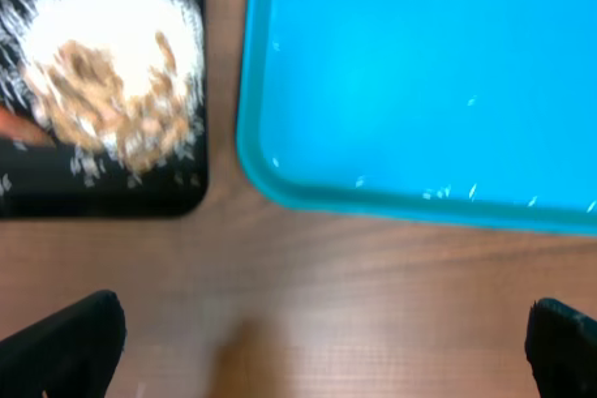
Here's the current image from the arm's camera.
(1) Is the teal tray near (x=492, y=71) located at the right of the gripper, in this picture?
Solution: yep
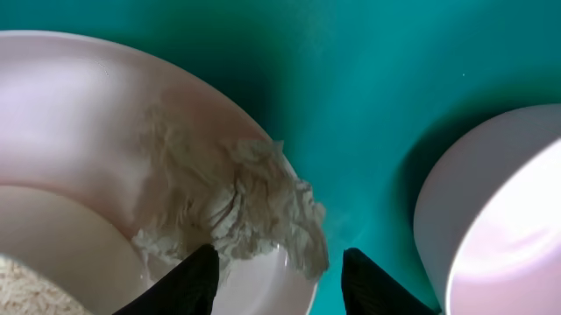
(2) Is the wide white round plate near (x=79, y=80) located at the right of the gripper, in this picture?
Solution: nope
